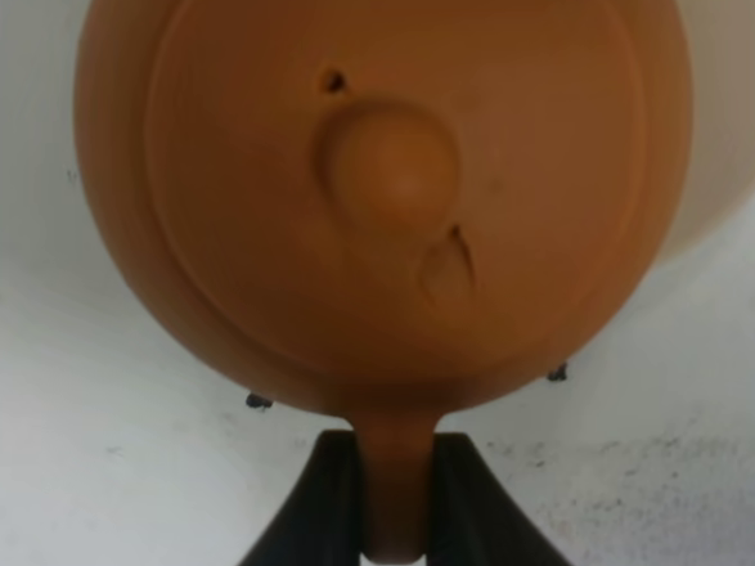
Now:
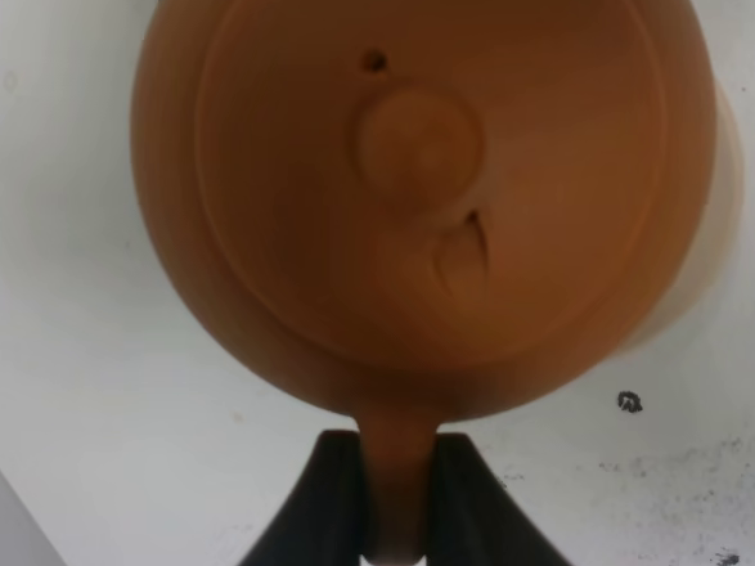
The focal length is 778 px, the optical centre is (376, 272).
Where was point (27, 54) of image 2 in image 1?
out of view
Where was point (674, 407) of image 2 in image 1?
[608, 382]
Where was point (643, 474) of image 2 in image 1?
[541, 463]
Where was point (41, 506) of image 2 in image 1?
out of view
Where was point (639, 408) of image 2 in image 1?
[562, 378]
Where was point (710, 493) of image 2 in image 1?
[618, 501]
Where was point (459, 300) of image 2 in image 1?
moved
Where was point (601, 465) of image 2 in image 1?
[490, 443]
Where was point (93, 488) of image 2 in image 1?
out of view
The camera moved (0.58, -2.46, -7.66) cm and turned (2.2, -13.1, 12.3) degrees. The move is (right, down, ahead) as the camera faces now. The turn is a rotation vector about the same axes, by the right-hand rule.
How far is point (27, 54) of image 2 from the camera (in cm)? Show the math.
Match in image 1: out of view, so can't triangulate
Depth ≈ 25.1 cm
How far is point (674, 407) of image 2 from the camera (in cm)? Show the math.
Match in image 1: (608, 382)
Lens distortion: small
With the camera's turn undone = (608, 382) rotated by (-2.2, 13.1, -12.3) degrees = (845, 348)
Shift in x = 845 - 674 = 171 px
Pixels from centre = 845 - 376 = 469 px
Depth = (focal length * move right - pixels from centre * move ahead) / shift = (778 * 0.58 - 469 * (-7.66)) / 171 = (451.24 - (-3592.54)) / 171 = 4043.78 / 171 = 23.6 cm
